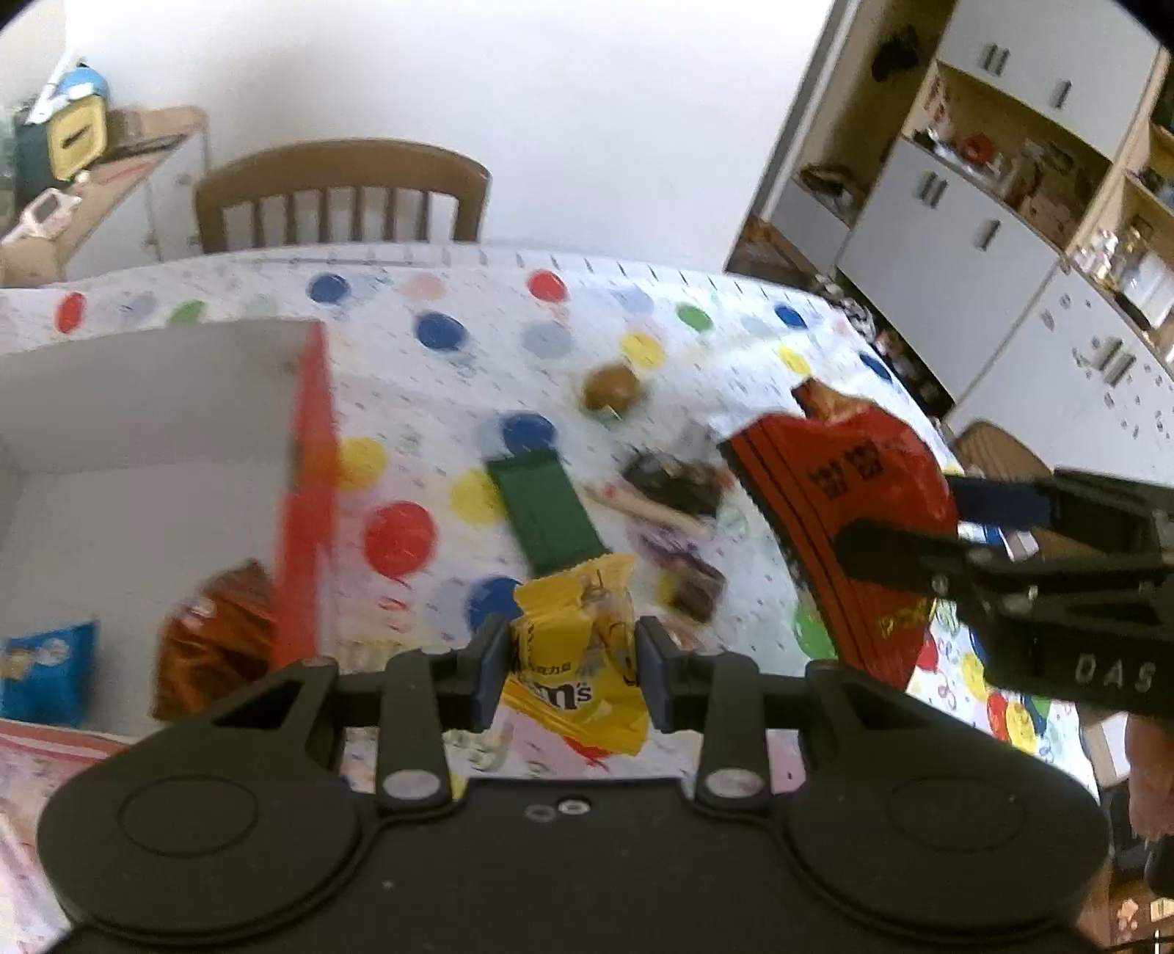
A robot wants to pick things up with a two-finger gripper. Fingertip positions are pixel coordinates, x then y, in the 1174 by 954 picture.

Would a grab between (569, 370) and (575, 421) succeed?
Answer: No

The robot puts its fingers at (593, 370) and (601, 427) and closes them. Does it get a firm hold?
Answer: Yes

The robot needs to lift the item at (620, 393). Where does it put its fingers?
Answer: [[571, 385], [647, 412]]

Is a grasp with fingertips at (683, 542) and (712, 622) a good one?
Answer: No

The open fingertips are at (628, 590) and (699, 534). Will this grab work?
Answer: No

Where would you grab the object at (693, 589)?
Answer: [[655, 627], [730, 558]]

